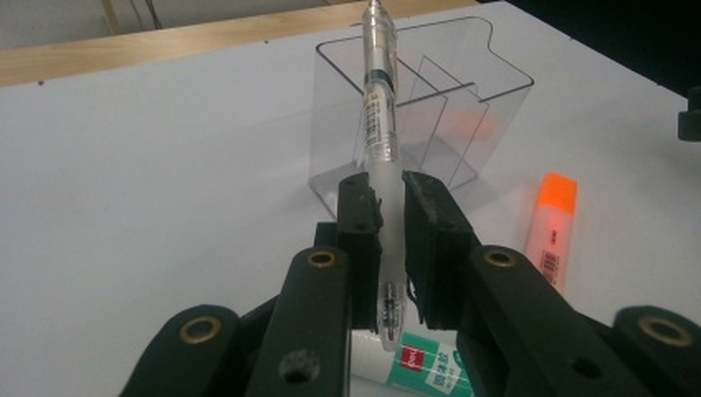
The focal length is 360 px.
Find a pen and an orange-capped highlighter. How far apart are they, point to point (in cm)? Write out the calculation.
Pen: at (381, 156), depth ~ 11.0 cm
Orange-capped highlighter: at (553, 215), depth ~ 24.7 cm
Offset across the image ~ 13.3 cm
Depth offset = 24.7 - 11.0 = 13.7 cm
Total distance = sqrt(offset across the image**2 + depth offset**2) = sqrt(13.3**2 + 13.7**2) = 19.1 cm
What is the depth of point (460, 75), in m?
0.258
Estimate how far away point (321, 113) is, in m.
0.205
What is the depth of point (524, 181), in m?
0.291
